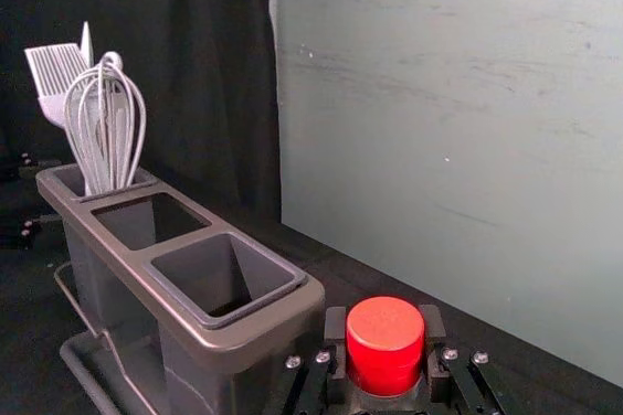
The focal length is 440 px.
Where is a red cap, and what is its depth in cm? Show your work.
Pixel: (383, 326)
Opposite edges: (384, 297), (384, 395)
Size in pixels = 395 - 297 = 98 px
Real size: about 2.9 cm
Distance = focal length * real size / size in pixels = 440 * 2.9 / 98 = 13.0 cm
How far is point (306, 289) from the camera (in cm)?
19.7
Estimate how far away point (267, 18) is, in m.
0.895
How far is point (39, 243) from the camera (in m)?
0.502
